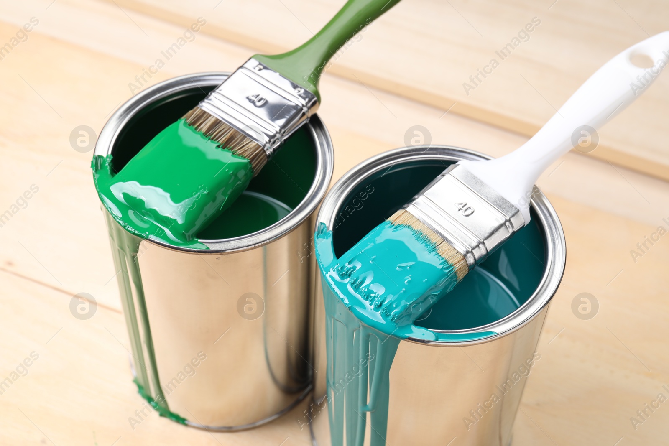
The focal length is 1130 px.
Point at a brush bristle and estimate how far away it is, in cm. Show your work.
Location: (227, 137)
Opposite edges: (189, 111), (266, 161)
Size in pixels = sqrt((266 - 189)^2 + (161 - 111)^2) = 92 px
True size: about 3.9 cm
Distance from the camera = focal length * true size / size in pixels = 1130 * 3.9 / 92 = 47.9 cm
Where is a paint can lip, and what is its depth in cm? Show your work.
Location: (535, 202)
Opposite edges: (361, 162), (553, 295)
Size in pixels = sqrt((553 - 361)^2 + (295 - 162)^2) = 234 px
True size: about 9.9 cm
Distance from the camera = focal length * true size / size in pixels = 1130 * 9.9 / 234 = 47.8 cm
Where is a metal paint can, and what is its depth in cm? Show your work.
Location: (225, 287)
Opposite edges: (209, 73), (228, 429)
Size in pixels = sqrt((228 - 209)^2 + (429 - 73)^2) = 357 px
True size: about 16.1 cm
Distance from the camera = focal length * true size / size in pixels = 1130 * 16.1 / 357 = 51.0 cm
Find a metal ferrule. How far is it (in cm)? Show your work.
Location: (261, 104)
Opposite edges: (209, 93), (310, 115)
Size in pixels = sqrt((310 - 209)^2 + (115 - 93)^2) = 103 px
True size: about 4.5 cm
Distance from the camera = focal length * true size / size in pixels = 1130 * 4.5 / 103 = 49.4 cm
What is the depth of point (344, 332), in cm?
46.0
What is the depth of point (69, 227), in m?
0.618
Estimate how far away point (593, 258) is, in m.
0.615
